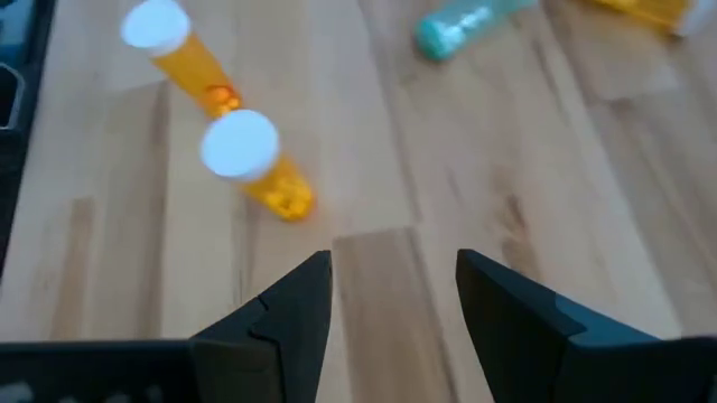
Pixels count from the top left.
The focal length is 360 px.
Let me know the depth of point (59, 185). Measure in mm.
207 mm

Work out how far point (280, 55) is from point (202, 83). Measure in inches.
2.1 in

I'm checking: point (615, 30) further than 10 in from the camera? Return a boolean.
false

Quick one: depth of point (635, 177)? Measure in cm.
15.9 cm

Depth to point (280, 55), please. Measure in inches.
8.3 in

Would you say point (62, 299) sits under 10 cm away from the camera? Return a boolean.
false

